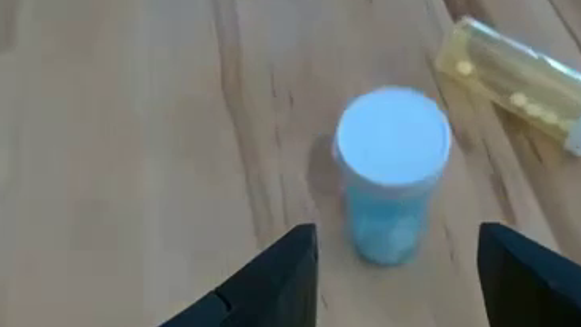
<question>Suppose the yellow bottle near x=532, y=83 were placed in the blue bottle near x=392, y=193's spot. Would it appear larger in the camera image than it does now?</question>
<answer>Yes.</answer>
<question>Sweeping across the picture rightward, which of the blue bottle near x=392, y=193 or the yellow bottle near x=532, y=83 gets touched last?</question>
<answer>The yellow bottle.</answer>
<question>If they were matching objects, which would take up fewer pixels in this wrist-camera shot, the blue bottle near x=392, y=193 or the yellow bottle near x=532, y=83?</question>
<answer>The yellow bottle.</answer>
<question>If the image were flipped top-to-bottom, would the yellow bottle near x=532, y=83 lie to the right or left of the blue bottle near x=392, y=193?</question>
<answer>Right.</answer>
